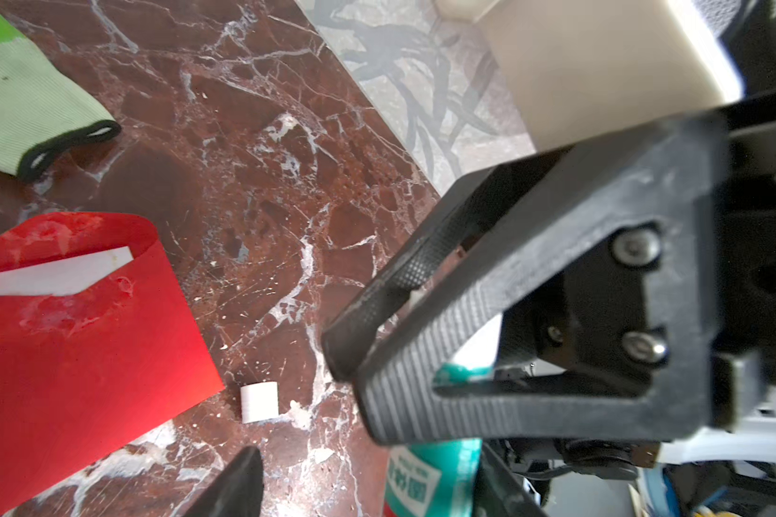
1. Panning a tight window horizontally from the red envelope toward the white cap located at (x=259, y=401): is that a pan to the right or left?
right
2. If the arm reached for the image centre instead of the red envelope, which way would it be off from the red envelope, right or left?
right
3. To move the white cap located at (x=259, y=401) toward the middle of the image, do I slide it left or right?
right
